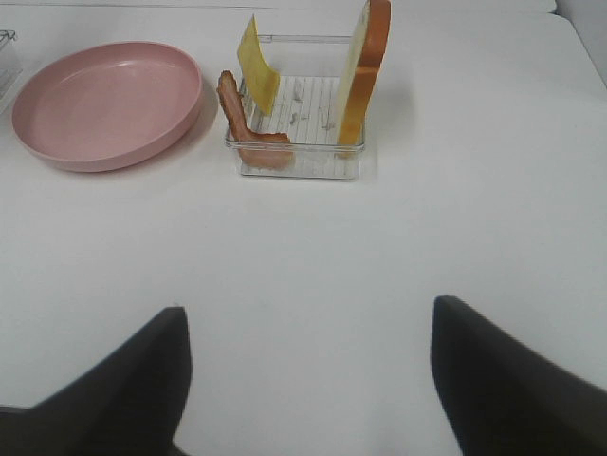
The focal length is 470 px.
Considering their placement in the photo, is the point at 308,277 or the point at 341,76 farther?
the point at 341,76

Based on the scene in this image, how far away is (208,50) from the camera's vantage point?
62.2 centimetres

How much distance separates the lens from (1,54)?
598mm

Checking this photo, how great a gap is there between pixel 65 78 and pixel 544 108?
1.818ft

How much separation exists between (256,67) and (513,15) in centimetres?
37.8

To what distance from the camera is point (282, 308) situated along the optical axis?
38.6 cm

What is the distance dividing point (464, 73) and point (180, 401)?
0.558 meters

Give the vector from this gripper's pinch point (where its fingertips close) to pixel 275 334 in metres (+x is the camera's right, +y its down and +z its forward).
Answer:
(-0.023, 0.066, 0.251)

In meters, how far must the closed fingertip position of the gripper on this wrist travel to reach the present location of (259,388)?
0.248

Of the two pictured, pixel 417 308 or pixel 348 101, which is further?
pixel 348 101

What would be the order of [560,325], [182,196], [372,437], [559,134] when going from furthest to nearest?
[559,134] → [182,196] → [560,325] → [372,437]

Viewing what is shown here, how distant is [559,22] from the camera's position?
25.26 inches

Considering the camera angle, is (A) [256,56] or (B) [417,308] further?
(A) [256,56]

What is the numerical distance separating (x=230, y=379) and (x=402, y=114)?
1.111ft

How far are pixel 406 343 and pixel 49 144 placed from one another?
1.352ft

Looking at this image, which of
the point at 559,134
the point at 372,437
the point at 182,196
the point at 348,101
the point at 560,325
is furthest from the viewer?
the point at 559,134

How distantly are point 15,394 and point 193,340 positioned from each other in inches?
5.12

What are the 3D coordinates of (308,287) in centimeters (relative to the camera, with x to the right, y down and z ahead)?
(0.4, 6.4, 39.7)

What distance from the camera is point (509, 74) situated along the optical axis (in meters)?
0.573

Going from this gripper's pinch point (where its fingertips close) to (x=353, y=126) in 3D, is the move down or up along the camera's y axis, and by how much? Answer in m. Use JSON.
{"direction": "up", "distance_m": 0.111}

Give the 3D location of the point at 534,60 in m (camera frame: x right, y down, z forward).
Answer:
(0.283, -0.185, 0.590)

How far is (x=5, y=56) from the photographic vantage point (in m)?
0.605

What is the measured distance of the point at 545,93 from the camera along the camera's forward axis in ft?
1.803

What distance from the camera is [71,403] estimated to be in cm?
7.6

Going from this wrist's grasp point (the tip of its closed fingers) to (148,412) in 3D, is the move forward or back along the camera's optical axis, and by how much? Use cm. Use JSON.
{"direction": "back", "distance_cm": 2.9}

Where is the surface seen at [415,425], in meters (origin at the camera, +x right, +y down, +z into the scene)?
(0.076, 0.146, 0.327)

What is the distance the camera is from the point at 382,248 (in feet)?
1.378
